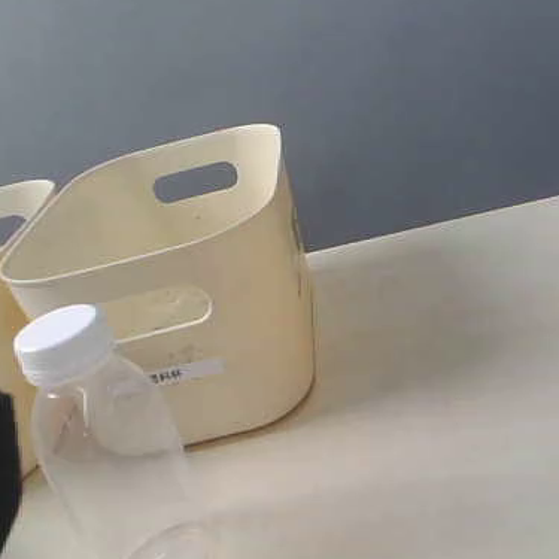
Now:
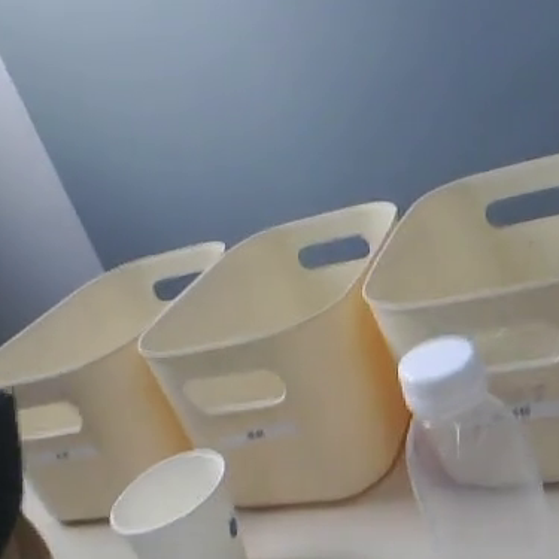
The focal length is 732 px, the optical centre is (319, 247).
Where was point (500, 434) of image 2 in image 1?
[131, 396]
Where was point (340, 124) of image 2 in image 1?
[6, 100]
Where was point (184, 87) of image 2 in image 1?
out of view
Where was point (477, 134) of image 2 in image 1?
[156, 114]
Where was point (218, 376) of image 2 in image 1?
out of view
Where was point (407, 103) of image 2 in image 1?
[80, 80]
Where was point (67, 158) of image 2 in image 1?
out of view
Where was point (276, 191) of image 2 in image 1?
out of view
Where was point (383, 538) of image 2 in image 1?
[35, 531]
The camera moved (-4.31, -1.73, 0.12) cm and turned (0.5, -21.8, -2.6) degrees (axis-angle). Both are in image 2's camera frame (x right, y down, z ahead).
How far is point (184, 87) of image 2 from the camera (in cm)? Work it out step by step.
In image 1: out of view, so can't triangulate
Depth by eye ≈ 113.2 cm
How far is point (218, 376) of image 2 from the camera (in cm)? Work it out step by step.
In image 1: out of view, so can't triangulate
Depth by eye ≈ 50.2 cm
